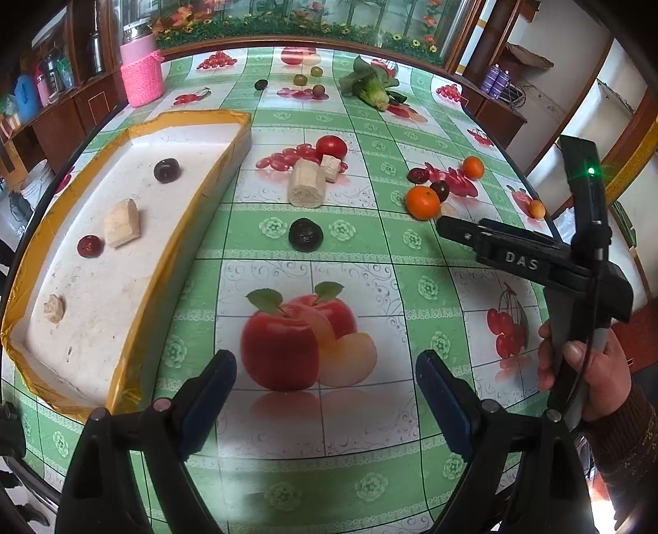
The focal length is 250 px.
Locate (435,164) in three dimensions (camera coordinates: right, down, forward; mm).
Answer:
(153, -164, 296)

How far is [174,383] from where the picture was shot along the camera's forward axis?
0.134m

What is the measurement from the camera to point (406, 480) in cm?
12.8

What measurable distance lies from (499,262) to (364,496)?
17.4cm

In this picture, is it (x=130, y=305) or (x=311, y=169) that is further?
(x=311, y=169)

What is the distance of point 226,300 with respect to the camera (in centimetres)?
16.5

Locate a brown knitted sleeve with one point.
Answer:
[621, 444]

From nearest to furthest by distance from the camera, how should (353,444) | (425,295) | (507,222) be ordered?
(353,444)
(425,295)
(507,222)

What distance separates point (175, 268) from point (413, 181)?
0.252 meters

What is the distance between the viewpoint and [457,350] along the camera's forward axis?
0.178 metres

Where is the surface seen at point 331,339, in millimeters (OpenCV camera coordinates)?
(4, 38, 166)

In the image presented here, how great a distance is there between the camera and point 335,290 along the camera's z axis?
18.3 centimetres

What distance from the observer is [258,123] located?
0.890 feet

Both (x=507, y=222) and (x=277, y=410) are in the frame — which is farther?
(x=507, y=222)

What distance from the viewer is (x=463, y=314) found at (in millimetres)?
193

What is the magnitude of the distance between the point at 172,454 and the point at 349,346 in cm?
13.3

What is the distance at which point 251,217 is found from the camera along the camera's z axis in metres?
0.202

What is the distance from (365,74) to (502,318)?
0.418m
